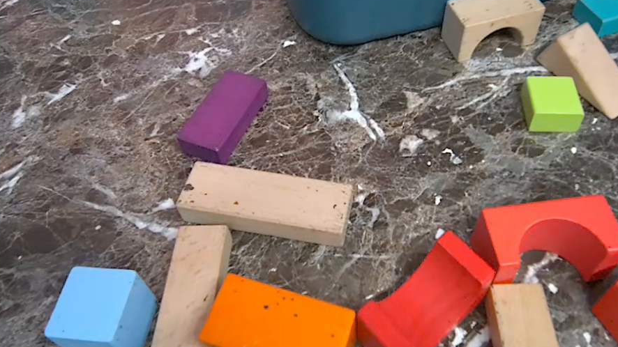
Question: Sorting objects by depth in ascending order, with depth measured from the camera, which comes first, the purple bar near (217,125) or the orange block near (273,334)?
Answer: The orange block.

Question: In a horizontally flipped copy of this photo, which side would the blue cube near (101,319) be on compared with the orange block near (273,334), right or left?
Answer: Right.

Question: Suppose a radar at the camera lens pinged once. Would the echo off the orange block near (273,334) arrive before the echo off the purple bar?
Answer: Yes.

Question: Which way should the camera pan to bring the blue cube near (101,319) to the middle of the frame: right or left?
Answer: Left.

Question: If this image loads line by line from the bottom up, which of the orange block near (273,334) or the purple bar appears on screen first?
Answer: The orange block.

